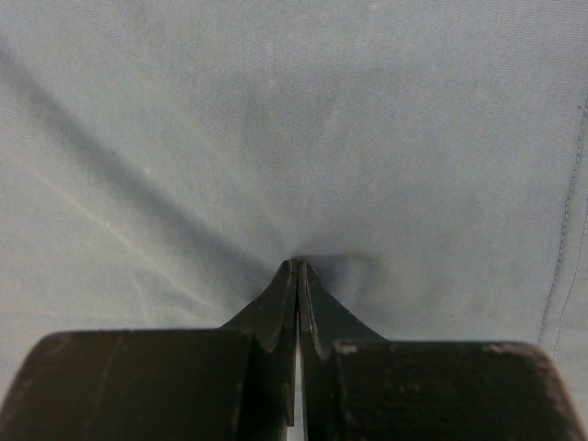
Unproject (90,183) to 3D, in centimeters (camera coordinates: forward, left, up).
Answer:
(14.7, 8.6, 1.8)

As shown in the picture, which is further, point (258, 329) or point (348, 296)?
point (348, 296)

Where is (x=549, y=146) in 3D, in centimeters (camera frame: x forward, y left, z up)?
(12.2, -8.5, 2.7)

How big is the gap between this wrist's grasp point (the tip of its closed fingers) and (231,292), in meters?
0.035

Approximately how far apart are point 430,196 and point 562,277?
61 millimetres

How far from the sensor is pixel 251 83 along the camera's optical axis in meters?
0.127

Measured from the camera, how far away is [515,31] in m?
0.113

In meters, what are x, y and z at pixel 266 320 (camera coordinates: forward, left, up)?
(0.086, 0.008, -0.022)

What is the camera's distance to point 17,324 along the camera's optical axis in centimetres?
17.7

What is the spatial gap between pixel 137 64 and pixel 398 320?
141mm

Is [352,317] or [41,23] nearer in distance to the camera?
[352,317]

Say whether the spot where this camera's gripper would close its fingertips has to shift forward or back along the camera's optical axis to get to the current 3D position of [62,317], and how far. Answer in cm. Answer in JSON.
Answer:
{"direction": "forward", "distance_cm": 2.4}

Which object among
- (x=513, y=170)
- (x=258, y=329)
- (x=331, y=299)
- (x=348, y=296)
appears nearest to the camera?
(x=258, y=329)

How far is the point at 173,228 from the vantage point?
0.493 ft

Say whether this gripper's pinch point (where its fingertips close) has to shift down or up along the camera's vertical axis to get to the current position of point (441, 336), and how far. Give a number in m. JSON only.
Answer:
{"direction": "down", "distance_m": 0.028}

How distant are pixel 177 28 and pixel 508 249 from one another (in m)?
0.144

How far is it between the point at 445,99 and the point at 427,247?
0.178 ft

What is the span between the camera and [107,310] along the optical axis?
0.580 ft

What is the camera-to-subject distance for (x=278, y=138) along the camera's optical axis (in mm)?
132

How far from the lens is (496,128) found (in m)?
0.123

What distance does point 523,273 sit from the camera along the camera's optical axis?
0.139 meters

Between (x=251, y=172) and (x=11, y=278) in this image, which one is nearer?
(x=251, y=172)

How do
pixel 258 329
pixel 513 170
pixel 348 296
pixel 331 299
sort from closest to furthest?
pixel 258 329
pixel 331 299
pixel 513 170
pixel 348 296

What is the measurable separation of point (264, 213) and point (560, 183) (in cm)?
10.8

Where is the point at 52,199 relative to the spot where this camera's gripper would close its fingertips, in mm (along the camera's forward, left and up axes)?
(2, 104, 29)

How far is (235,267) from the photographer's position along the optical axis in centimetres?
15.9

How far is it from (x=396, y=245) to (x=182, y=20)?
111 millimetres
